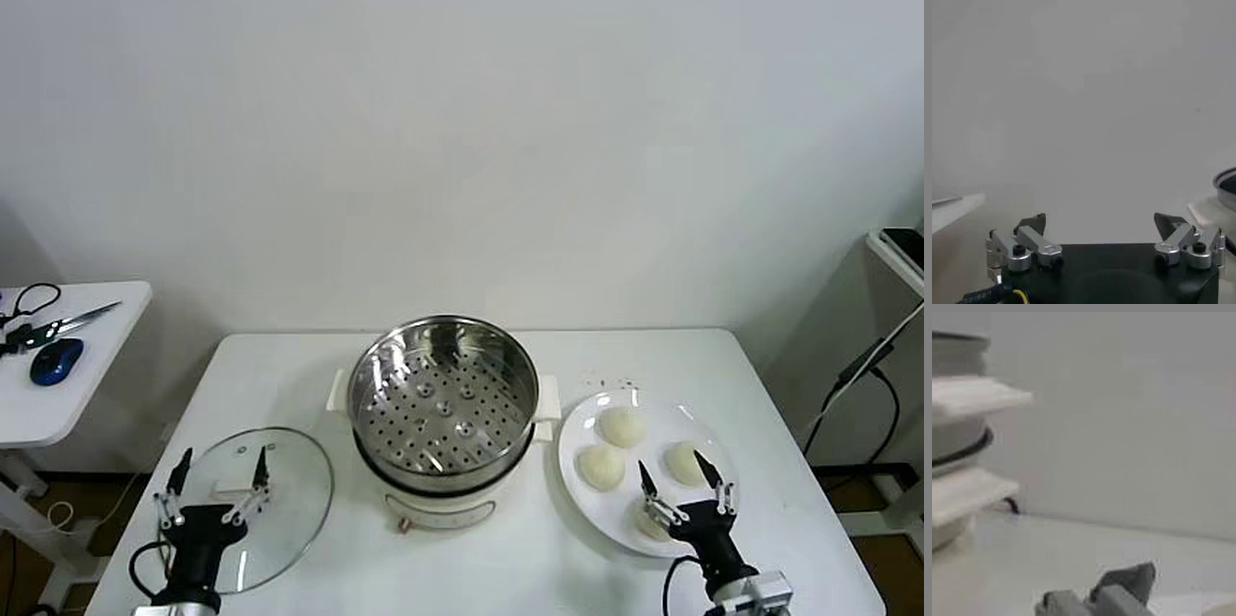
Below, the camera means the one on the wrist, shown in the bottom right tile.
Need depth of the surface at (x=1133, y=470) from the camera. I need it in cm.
approximately 66.7 cm
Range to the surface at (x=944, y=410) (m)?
approximately 0.306 m
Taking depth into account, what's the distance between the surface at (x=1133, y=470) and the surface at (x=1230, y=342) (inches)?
approximately 7.6 in
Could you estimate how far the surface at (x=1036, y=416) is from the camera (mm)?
approximately 704 mm
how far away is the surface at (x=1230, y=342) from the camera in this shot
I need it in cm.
approximately 58.8 cm
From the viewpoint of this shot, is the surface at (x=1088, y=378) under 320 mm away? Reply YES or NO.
NO
